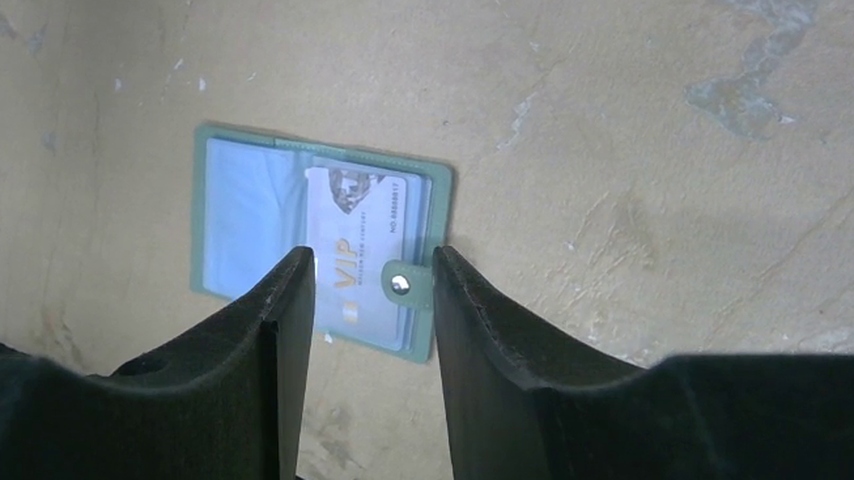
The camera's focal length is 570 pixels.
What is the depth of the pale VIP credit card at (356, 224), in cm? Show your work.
True size ≈ 8.2 cm
Edge pixels: (356, 170), (356, 325)
Apparent size = 325 - 170 = 155 px
Distance from the camera = focal length · true size / apparent size = 570 · 8.2 / 155 = 30.2 cm
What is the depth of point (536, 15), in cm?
24.6
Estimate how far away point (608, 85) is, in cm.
23.7
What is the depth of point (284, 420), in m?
0.10
